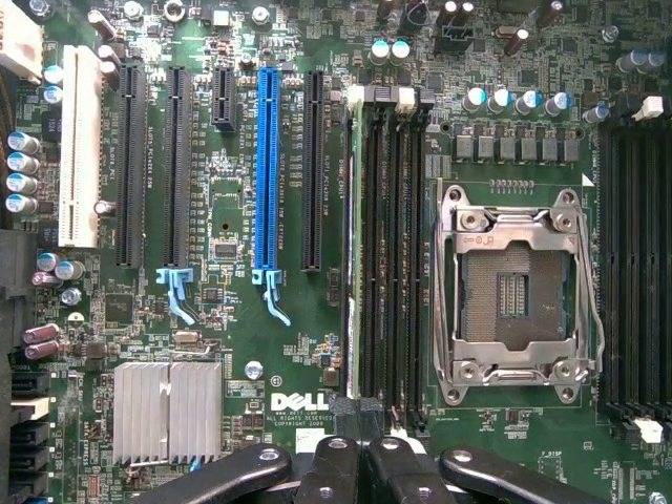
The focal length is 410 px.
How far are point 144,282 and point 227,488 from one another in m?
0.13

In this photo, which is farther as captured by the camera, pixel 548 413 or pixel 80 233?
pixel 548 413

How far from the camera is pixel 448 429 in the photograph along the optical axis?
19.5 centimetres

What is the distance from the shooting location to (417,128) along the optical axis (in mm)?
192

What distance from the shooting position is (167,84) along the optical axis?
18.6cm

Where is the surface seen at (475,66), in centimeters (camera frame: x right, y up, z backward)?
(6.8, 9.3, -20.0)

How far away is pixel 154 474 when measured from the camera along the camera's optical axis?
0.19m

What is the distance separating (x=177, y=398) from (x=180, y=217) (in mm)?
80

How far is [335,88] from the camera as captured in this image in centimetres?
19.6

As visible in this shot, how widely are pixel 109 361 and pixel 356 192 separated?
0.14 metres

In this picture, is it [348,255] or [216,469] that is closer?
[216,469]

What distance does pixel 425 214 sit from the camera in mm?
196

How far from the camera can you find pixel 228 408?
0.19 m

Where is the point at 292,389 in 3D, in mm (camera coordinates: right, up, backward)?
(-20, -61, -192)

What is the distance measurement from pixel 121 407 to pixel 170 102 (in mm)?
136

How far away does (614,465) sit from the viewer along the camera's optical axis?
7.88 inches

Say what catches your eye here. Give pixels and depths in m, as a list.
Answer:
- ram (356, 253): 0.184 m
- motherboard (232, 348): 0.190 m
- empty CPU socket (515, 295): 0.196 m
